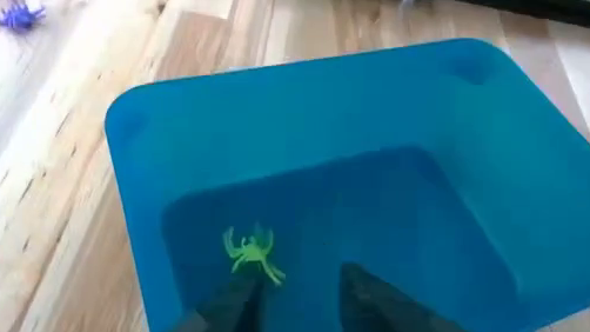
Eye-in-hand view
Prompt: Spatially speaking, is the purple spider @ <14, 22> on the right-hand side of the gripper? Reply YES or NO.
Response: NO

Prompt: Is the green spider @ <252, 252> offset from the gripper's forward axis by at most 0.8 inches? Reply YES or NO.
Response: NO

Prompt: If the robot's other arm moved the teal bin @ <399, 154> into line with this gripper, toward which side of the image would it move it?
Response: Left

Prompt: In which vertical direction, as seen in the image, should the gripper move to get farther from the teal bin @ <399, 154>?
Response: Down

Prompt: Would going 2 inches forward take the gripper's fingertips beyond the teal bin @ <399, 154>? Reply YES or NO.
Response: NO

Prompt: To land on the green spider @ <252, 252>, should the purple spider @ <14, 22> move up or down on screen?
Response: Down

Prompt: Would advancing the gripper 10 inches along its pointing direction carry the fingertips beyond the point level with the purple spider @ <14, 22>? Reply YES or NO.
Response: YES

